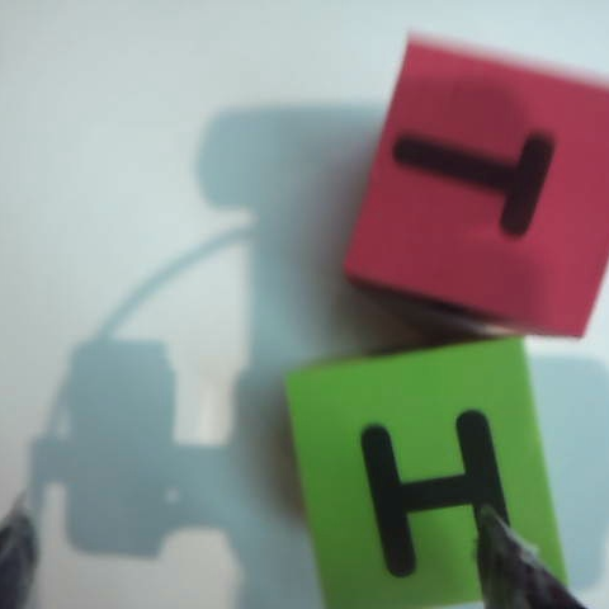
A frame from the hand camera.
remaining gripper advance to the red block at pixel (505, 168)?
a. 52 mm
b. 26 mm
a
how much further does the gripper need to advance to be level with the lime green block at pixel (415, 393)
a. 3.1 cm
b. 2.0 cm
a
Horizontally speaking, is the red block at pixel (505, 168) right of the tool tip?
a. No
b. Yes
b
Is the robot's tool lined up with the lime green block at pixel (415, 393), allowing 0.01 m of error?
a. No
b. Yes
a
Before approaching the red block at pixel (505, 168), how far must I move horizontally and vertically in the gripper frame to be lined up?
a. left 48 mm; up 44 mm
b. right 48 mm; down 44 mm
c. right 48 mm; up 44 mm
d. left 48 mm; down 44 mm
c
